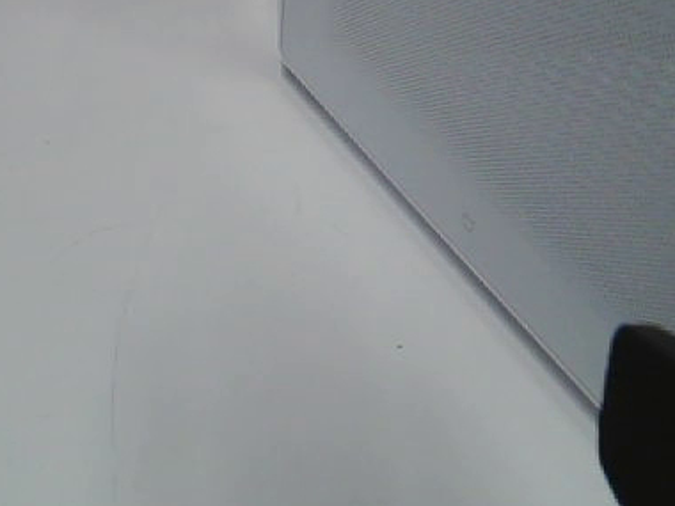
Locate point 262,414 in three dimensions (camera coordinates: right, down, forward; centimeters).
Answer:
(-3.4, 7.2, 39.4)

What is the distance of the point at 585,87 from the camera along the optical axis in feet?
1.088

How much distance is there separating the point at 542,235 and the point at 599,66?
0.291 ft

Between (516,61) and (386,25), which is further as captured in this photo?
(386,25)

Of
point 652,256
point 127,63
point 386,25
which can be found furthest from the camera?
point 127,63

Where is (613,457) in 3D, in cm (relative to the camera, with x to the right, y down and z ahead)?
(3.7, 2.8, 12.6)

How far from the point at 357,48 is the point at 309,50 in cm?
5.4

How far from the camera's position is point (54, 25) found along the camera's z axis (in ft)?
1.817

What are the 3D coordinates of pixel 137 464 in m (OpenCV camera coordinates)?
(-0.085, 0.090, 0.374)

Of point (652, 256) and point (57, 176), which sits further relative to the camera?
point (57, 176)

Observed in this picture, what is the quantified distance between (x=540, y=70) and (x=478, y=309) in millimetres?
135

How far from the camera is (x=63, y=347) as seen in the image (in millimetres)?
406

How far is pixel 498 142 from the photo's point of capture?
388 mm

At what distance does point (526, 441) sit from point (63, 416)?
20.4cm

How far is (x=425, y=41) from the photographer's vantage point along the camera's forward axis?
403 mm

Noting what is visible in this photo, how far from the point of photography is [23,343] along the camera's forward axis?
405 mm

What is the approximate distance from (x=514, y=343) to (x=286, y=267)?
0.116m

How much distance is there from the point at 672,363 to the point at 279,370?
1.013 ft

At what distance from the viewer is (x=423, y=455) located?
38.9 centimetres

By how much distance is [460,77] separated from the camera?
1.285 feet

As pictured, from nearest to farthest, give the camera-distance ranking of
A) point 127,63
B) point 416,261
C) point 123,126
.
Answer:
point 416,261 < point 123,126 < point 127,63

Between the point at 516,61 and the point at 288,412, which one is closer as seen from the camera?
the point at 516,61

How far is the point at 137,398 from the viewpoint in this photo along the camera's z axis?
0.393 meters
